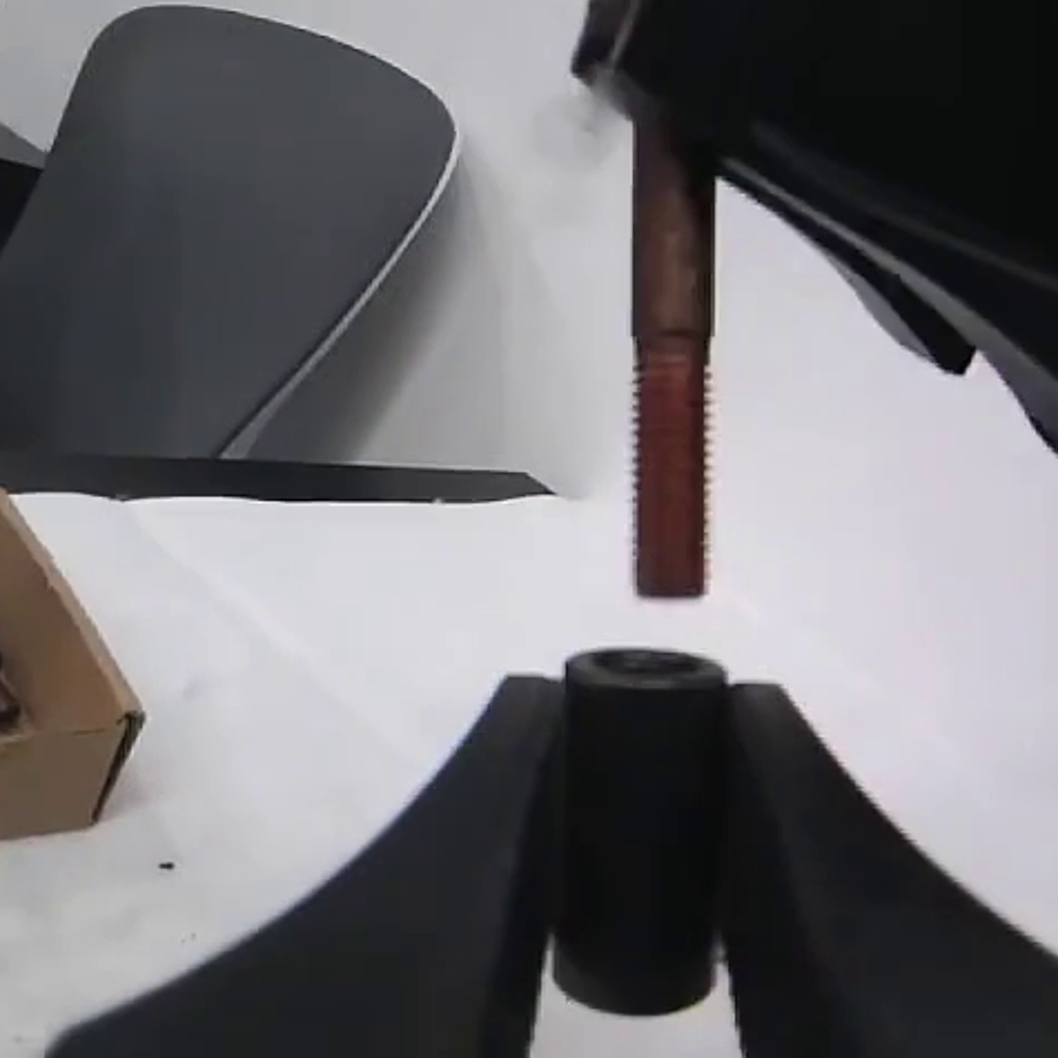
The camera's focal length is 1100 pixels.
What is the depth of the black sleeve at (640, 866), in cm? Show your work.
Physical size ≈ 3.5 cm
Edge pixels: (635, 1014), (648, 651)
Size in pixels = sqrt((648 - 635)^2 + (1014 - 651)^2) = 363 px
Distance from the camera = focal length * physical size / size in pixels = 1100 * 3.5 / 363 = 10.6 cm
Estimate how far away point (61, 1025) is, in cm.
26.4
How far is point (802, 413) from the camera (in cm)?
76.3
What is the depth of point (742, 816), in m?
0.098
